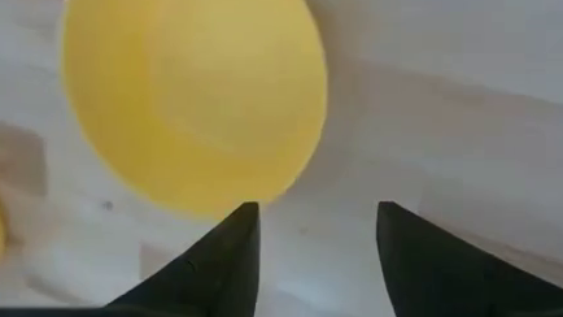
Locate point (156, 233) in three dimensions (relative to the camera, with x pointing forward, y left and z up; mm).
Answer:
(268, 80, -47)

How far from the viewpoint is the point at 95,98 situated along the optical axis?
7.57 inches

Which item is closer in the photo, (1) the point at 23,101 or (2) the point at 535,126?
(2) the point at 535,126

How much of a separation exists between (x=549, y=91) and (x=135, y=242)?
246mm

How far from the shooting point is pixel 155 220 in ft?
0.869

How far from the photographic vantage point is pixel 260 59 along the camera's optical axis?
197 mm

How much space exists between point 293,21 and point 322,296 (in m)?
0.152

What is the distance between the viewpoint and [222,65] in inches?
8.10

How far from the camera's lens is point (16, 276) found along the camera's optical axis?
0.336 m

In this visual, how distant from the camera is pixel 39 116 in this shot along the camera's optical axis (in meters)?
0.267

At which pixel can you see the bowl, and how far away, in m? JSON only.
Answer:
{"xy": [192, 64], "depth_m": 0.210}

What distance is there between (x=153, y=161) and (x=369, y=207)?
0.357 feet

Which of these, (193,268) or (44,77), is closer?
(193,268)

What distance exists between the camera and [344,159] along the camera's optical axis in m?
0.209

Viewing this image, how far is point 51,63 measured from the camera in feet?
0.815

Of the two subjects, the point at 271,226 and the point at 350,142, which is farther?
the point at 271,226

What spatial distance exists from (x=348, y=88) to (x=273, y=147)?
0.046 metres

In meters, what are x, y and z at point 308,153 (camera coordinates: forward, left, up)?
(0.160, -0.010, 0.002)
